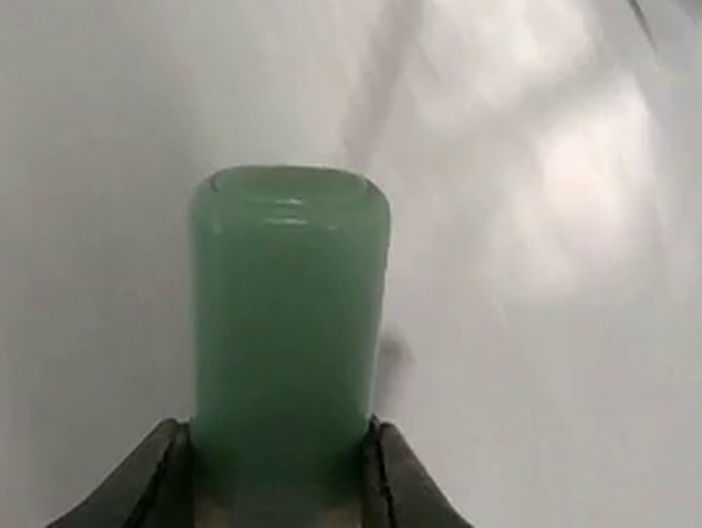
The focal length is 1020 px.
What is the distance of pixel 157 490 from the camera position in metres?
0.111

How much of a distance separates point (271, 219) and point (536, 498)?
193 mm

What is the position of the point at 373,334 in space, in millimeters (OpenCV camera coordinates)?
(3, 9, 129)

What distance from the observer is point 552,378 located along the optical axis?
281 millimetres

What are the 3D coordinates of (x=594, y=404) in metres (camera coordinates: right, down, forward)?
(0.067, 0.039, 0.283)

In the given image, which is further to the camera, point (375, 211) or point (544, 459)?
point (544, 459)

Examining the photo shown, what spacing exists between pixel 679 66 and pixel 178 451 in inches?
7.63

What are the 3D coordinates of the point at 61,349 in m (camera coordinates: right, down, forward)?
(-0.079, 0.024, 0.275)

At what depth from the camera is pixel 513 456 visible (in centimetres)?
28.4

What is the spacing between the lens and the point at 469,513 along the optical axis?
0.286 meters

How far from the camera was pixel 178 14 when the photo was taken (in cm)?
26.4

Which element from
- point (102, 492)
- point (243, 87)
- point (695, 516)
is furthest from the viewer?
point (695, 516)

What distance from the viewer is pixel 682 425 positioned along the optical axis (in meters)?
0.285

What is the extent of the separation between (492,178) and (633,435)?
0.272 ft

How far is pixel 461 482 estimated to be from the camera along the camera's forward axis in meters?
0.284

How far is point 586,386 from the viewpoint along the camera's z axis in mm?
282

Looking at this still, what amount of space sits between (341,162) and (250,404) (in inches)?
5.91

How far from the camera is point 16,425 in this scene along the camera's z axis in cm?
27.7

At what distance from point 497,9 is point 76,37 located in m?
0.108

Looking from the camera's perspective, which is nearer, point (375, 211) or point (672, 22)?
point (375, 211)

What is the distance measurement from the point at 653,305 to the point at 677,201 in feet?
0.094

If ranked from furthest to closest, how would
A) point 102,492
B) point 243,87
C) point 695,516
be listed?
point 695,516
point 243,87
point 102,492
